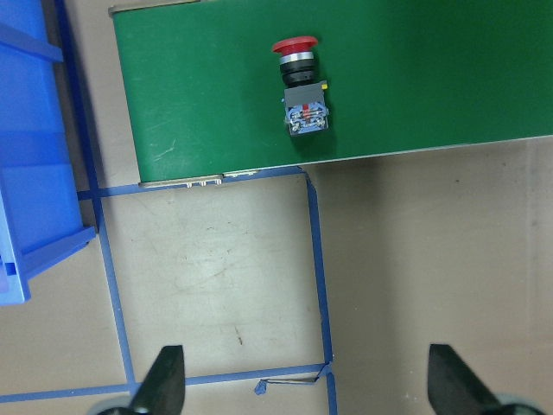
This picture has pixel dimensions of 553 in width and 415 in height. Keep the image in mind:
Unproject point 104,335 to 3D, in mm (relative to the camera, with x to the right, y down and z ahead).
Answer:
(-207, 150, 475)

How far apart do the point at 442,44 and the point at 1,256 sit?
1.344 ft

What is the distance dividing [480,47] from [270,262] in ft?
0.972

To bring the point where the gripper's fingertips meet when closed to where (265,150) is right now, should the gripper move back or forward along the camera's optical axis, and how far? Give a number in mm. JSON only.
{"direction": "forward", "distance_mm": 208}

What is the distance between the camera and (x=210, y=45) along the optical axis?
13.92 inches

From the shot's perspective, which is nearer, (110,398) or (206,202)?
(206,202)

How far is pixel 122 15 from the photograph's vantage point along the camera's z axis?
0.348m

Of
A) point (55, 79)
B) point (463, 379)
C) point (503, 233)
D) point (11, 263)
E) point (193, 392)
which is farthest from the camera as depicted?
point (193, 392)

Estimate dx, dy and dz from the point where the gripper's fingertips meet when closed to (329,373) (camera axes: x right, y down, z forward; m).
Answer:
(0.049, 0.139, 0.321)

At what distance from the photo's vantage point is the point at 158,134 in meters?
0.366

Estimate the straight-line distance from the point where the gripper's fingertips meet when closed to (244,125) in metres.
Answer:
0.248

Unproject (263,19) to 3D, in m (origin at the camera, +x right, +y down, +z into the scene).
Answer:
(-0.013, -0.166, 0.350)

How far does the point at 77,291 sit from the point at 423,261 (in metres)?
0.402

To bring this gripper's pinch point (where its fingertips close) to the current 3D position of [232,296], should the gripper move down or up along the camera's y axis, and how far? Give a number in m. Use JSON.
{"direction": "down", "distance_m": 0.045}

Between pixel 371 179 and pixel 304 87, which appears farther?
pixel 371 179

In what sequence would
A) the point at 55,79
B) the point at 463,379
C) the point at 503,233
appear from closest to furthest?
the point at 463,379 → the point at 55,79 → the point at 503,233

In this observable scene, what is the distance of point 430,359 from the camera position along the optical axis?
14.3cm

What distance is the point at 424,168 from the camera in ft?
1.444

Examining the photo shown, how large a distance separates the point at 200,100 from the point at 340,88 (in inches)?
5.01

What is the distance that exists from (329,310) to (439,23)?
0.316 metres

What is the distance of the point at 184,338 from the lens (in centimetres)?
47.5

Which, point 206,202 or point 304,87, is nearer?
point 304,87

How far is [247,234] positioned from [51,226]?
196 mm

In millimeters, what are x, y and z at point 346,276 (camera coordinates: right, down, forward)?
(78, 77, 461)

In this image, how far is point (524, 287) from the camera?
46.3cm

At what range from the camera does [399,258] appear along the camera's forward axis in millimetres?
458

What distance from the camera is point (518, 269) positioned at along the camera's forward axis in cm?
45.9
